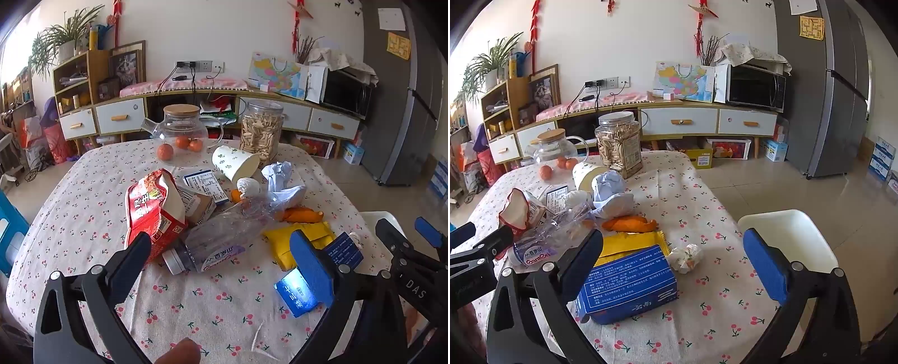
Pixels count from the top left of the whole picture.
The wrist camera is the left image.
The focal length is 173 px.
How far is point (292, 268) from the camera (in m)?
0.208
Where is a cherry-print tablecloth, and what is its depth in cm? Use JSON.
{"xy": [83, 212], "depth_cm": 26.3}
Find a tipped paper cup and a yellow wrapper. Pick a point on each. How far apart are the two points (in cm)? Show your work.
Tipped paper cup: at (232, 162), depth: about 33.9 cm
Yellow wrapper: at (282, 243), depth: about 23.3 cm
Difference across the image: about 14.8 cm
Depth difference = 33.9 - 23.3 = 10.6 cm
Distance = sqrt(difference across the image^2 + depth difference^2) = sqrt(14.8^2 + 10.6^2) = 18.2 cm
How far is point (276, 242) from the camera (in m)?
0.239
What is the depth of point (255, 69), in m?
0.985
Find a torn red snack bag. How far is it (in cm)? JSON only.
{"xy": [151, 212], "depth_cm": 19.2}
